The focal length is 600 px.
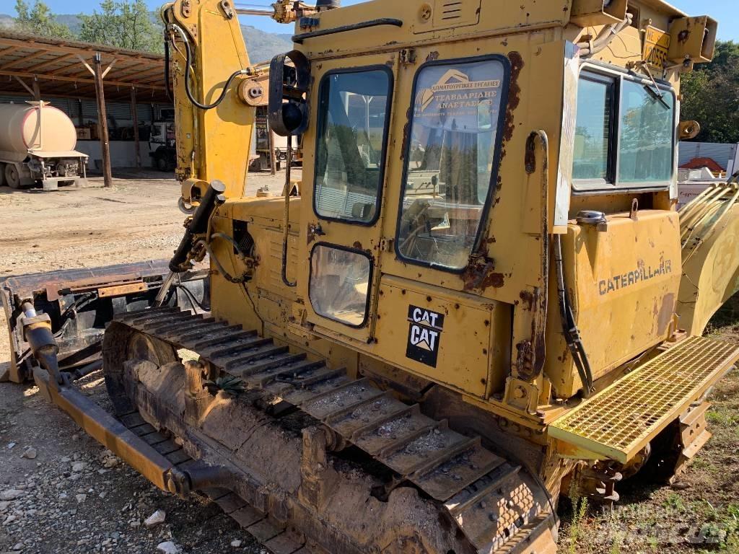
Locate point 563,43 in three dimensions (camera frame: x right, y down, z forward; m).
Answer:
(0.77, -0.93, 2.37)

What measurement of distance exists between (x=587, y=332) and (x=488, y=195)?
2.63 ft

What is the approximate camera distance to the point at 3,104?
21297 millimetres

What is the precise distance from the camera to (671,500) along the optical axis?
4195 millimetres

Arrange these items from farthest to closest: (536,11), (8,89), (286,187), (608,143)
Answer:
(8,89)
(286,187)
(608,143)
(536,11)

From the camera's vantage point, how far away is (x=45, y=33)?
62562mm

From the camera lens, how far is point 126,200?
18266 millimetres

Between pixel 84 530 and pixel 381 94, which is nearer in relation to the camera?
pixel 381 94

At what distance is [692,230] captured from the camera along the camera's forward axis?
523 centimetres

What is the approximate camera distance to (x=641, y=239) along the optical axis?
317 cm

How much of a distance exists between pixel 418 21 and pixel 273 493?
276 centimetres

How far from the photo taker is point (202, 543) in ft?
12.4

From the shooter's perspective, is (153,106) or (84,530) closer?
(84,530)

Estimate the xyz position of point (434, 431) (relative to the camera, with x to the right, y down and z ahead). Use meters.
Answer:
(0.34, 0.79, 3.06)

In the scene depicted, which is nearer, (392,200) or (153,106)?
(392,200)

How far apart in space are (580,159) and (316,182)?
1.44m

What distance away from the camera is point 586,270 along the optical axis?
2.69 m

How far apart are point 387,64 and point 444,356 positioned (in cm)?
148

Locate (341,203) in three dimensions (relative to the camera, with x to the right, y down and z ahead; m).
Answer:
(-0.15, -0.41, 3.32)

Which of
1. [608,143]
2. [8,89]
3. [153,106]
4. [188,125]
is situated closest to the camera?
[608,143]

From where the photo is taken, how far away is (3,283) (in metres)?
5.53

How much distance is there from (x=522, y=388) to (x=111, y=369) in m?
4.13

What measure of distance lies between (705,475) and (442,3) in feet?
12.8
